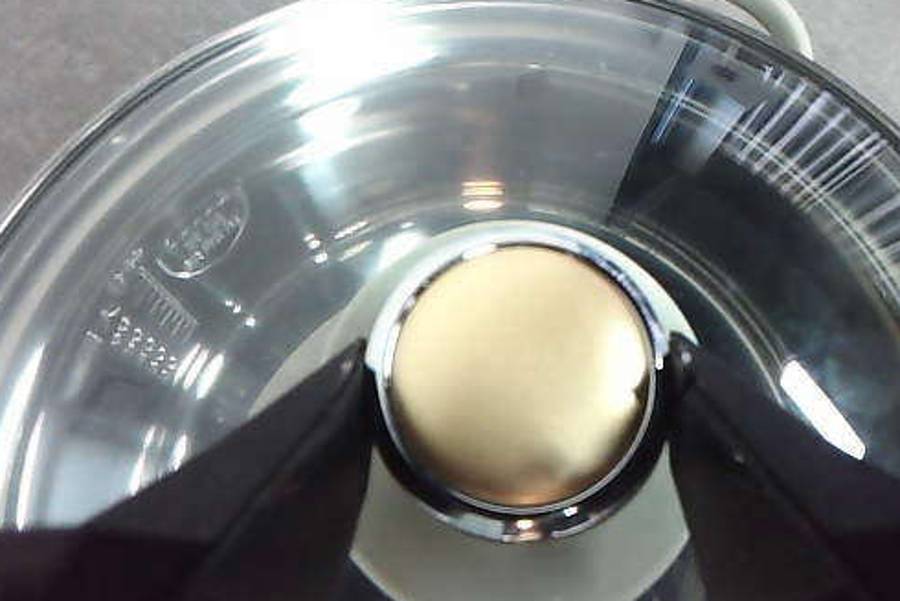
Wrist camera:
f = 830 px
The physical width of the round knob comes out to four centimetres.
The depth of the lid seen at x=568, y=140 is twenty-four centimetres.
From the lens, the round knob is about eleven centimetres away.
